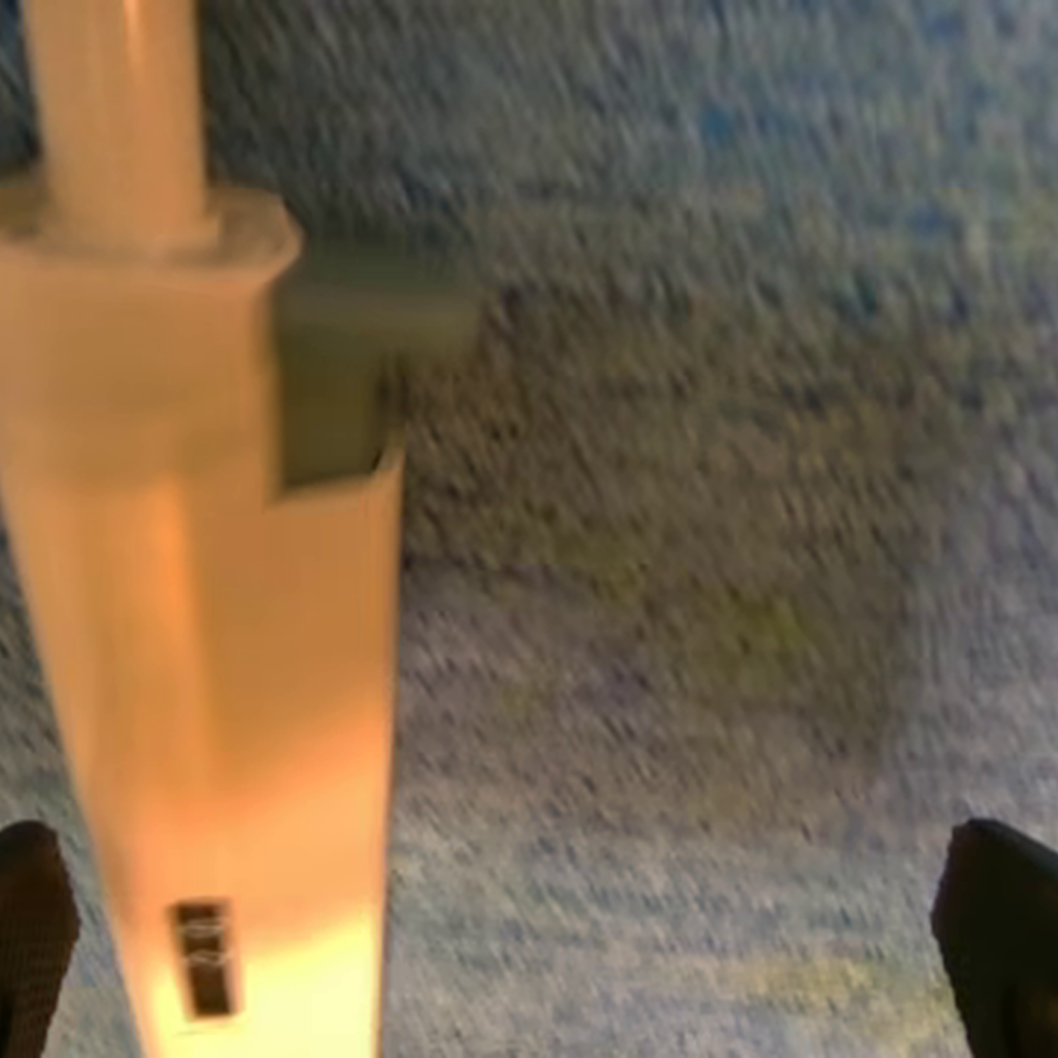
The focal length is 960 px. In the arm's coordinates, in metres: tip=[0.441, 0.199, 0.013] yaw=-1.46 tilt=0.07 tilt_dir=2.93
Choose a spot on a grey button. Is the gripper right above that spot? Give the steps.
Grey button: pixel (360, 371)
Going straight down, the gripper lands at: (493, 758)
Offset right in the image ≈ -0.009 m
Offset up in the image ≈ 0.051 m
Image right, in the arm's axes = (cos(yaw), sin(yaw)) = (cos(-1.46), sin(-1.46)) = (0.111, -0.994)
Image up, in the arm's axes = (-sin(yaw), cos(yaw)) = (0.994, 0.111)
Move = offset right × image right + offset up × image up = -0.009 × (0.111, -0.994) + 0.051 × (0.994, 0.111) = (0.050, 0.015) m
New position = tip + move = (0.441, 0.199) + (0.050, 0.015) = (0.491, 0.214) m
Length of the move = √(0.050² + 0.015²) = 0.052 m
Lined up (within 0.02 m)? 0.052 ≥ 0.02, so no
